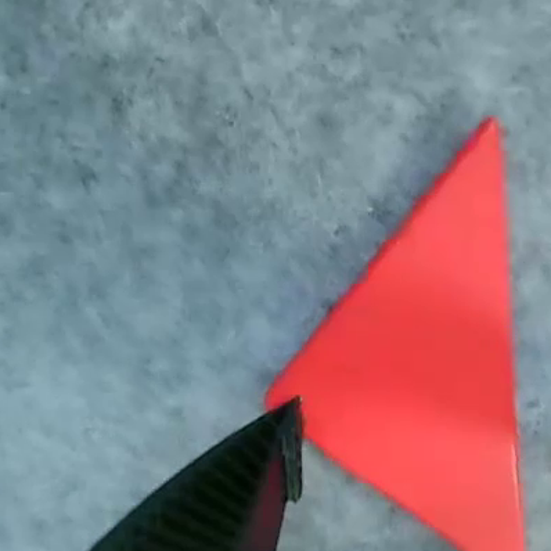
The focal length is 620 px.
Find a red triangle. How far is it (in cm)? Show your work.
Pixel: (402, 382)
Opposite edges: (286, 367), (512, 354)
Apparent size = √((512 - 286)² + (367 - 354)²) = 226 px
Real size ≈ 4.2 cm
Depth = focal length · real size / apparent size = 620 · 4.2 / 226 = 11.5 cm
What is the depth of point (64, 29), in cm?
10.8
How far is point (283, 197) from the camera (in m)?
0.115
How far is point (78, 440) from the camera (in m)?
0.130
